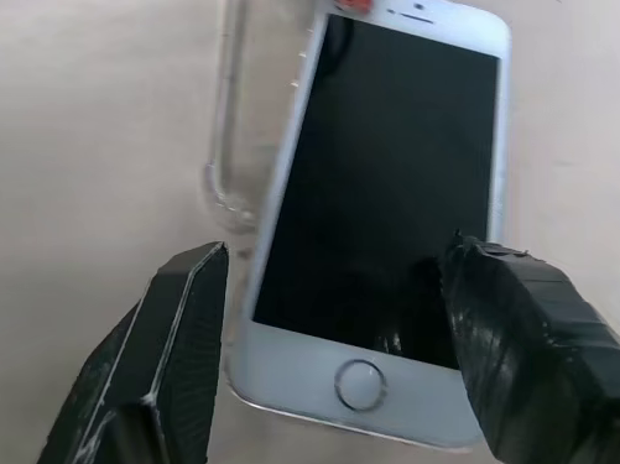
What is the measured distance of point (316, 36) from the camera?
0.427 feet

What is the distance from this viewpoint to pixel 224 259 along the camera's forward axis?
10.0cm

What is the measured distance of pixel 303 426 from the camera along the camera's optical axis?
0.352ft

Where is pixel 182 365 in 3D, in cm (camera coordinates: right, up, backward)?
(-1.8, -1.9, -6.7)

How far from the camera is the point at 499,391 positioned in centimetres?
7.6

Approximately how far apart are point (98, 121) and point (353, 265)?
0.075 metres

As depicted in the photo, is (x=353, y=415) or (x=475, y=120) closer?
(x=353, y=415)

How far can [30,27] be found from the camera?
129 mm

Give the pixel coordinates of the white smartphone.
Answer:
[387,186]

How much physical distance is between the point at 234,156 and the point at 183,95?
0.023m

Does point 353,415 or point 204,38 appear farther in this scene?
point 204,38

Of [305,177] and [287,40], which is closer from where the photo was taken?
[305,177]

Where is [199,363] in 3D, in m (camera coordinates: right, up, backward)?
(-0.017, -0.021, -0.076)

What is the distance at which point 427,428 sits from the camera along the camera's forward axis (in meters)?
0.096

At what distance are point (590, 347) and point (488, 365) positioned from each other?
2.1 centimetres

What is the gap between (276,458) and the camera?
0.103m

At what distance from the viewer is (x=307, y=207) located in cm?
11.3

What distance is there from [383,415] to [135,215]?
0.072 meters
